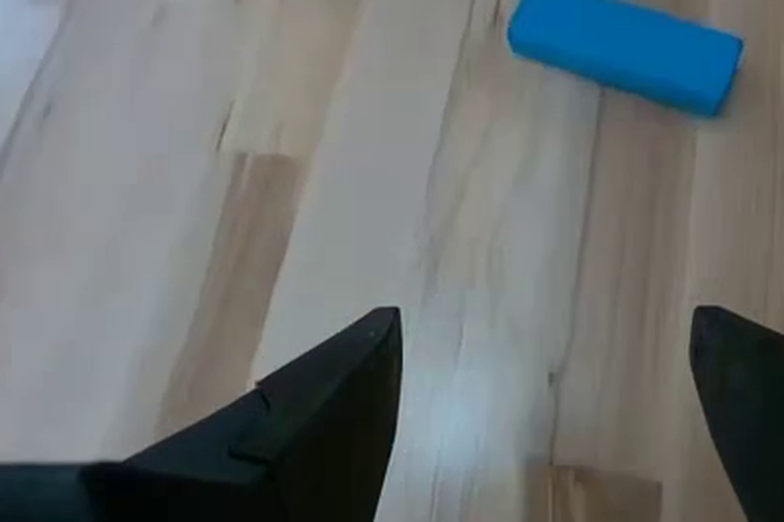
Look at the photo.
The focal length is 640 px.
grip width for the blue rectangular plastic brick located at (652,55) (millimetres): 28
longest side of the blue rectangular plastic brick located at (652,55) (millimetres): 75
